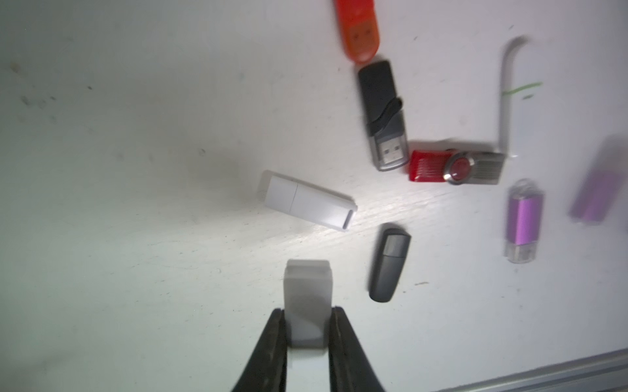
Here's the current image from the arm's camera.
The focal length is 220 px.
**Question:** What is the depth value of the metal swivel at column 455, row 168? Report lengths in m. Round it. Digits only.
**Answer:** 0.13

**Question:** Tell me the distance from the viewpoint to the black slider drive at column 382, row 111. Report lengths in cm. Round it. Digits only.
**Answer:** 12

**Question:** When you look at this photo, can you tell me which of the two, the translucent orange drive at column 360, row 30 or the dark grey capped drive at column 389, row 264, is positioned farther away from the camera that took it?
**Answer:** dark grey capped drive

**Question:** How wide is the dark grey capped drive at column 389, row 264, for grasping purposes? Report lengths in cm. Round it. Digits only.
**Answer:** 2

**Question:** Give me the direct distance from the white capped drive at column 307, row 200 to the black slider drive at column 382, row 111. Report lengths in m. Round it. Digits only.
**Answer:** 0.06

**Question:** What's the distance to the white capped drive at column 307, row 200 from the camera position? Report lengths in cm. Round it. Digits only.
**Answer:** 13

